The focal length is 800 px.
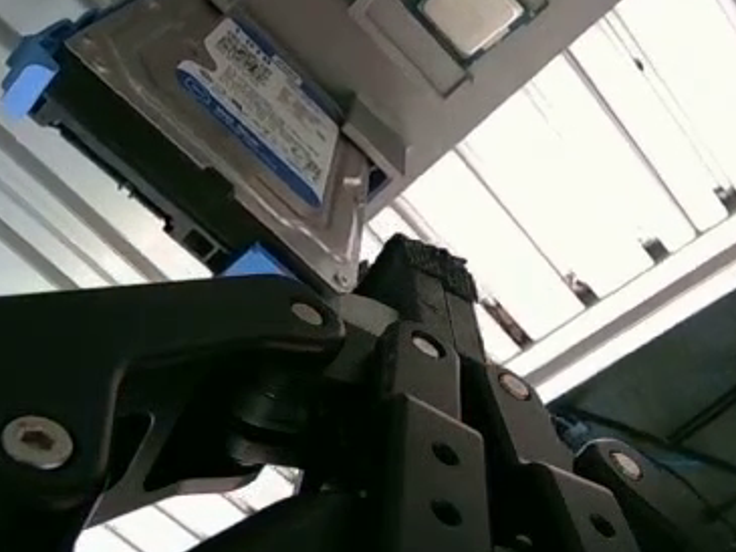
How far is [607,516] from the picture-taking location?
0.10 metres

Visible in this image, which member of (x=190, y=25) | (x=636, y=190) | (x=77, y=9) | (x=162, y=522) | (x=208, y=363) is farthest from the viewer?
(x=162, y=522)

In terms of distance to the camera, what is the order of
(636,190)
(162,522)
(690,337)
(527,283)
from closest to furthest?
(636,190), (527,283), (162,522), (690,337)

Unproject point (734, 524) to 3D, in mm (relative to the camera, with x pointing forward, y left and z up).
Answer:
(1505, -708, -481)

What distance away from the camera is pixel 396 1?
1.066 feet

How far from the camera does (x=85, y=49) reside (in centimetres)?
20.4

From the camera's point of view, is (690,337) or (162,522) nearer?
(162,522)

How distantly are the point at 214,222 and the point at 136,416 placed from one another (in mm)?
129

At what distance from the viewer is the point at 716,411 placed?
138.2 cm

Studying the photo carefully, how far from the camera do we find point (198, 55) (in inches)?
10.16

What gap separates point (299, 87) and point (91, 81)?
12.8 cm

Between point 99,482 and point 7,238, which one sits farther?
point 7,238

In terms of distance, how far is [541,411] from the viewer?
0.12m

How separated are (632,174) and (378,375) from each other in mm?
293

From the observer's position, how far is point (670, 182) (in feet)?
1.22

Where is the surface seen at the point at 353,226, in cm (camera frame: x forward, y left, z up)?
(26.9, 0.5, 1.6)

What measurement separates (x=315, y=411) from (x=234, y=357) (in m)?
0.02

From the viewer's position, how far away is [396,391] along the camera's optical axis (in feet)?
0.34

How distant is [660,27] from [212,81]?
0.646 ft

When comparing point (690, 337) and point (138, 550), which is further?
point (690, 337)

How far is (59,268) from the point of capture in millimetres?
409

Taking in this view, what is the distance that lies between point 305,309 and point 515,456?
0.117 ft

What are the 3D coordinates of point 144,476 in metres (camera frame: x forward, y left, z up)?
(0.097, 0.027, -0.025)
